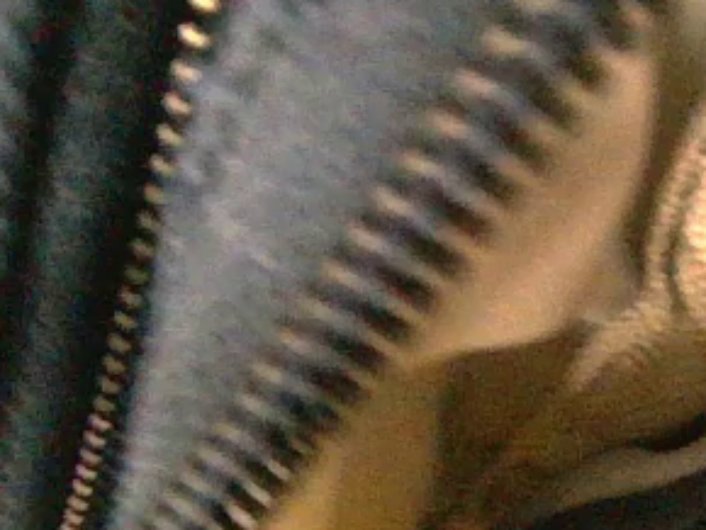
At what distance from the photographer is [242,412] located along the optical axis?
0.07 metres

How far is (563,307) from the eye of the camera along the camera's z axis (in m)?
0.07

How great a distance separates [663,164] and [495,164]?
12 millimetres

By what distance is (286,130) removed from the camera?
6.5cm

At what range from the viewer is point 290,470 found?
7.4cm

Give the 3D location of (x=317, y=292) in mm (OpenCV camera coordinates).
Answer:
(-2, 2, 67)

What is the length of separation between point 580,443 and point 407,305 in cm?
2.3

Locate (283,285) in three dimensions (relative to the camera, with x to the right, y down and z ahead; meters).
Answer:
(-0.005, 0.001, 0.068)

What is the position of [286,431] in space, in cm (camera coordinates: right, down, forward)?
(-0.5, 1.2, 7.2)

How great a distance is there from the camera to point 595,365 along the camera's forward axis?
72mm

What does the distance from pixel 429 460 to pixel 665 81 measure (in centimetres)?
3.7

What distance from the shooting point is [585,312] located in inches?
2.70

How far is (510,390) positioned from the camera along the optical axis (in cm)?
7.5

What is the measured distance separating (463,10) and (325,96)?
11 mm

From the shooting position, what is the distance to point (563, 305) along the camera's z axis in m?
0.07

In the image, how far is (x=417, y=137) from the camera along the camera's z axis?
0.06 metres
